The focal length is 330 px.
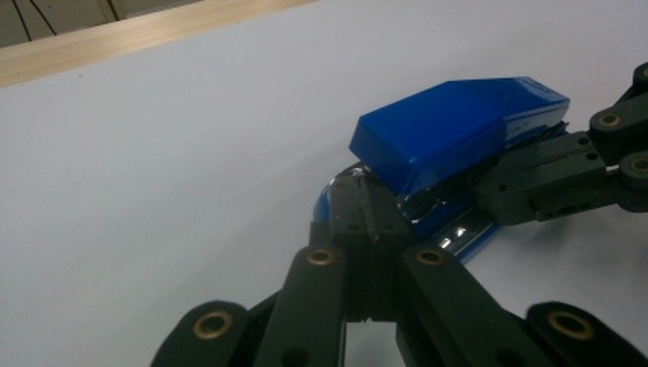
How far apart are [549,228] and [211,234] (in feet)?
0.470

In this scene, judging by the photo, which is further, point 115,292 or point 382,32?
point 382,32

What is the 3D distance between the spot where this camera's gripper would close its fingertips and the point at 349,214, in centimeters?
4.4

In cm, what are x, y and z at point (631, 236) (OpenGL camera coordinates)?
(13.3, -2.3, -14.2)

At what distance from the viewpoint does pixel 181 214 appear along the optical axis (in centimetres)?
13.9

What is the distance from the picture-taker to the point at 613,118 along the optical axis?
10.8 cm

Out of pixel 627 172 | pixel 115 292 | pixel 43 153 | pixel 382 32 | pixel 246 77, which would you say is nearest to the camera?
pixel 627 172

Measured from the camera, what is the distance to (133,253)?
0.416 feet

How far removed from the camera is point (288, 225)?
0.451ft

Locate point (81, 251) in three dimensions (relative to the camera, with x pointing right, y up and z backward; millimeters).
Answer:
(-93, -26, -126)

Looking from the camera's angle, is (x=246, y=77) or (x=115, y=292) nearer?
(x=115, y=292)

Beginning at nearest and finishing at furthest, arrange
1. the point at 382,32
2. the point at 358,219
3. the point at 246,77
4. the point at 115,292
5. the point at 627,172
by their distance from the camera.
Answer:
the point at 358,219 → the point at 627,172 → the point at 115,292 → the point at 246,77 → the point at 382,32

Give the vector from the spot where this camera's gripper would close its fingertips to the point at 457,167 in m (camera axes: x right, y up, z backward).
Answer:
(0.028, 0.012, 0.019)

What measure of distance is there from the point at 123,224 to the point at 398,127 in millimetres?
116

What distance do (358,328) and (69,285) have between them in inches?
4.08

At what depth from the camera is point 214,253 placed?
0.421 feet

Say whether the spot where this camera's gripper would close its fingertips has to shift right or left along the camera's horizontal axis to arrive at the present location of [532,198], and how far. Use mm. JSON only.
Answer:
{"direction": "right", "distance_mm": 60}

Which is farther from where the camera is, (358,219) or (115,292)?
(115,292)

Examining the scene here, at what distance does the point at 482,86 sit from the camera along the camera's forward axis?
0.351 feet

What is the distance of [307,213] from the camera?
0.466 feet

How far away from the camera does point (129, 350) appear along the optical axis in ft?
0.346

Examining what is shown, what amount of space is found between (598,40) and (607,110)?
20.7cm

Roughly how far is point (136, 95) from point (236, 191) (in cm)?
9.4

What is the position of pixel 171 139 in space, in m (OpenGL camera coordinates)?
(-0.076, 0.022, -0.166)

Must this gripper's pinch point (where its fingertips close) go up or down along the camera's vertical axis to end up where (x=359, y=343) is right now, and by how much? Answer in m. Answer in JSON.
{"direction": "down", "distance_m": 0.046}

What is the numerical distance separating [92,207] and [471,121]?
149 millimetres

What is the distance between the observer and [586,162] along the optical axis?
4.07 inches
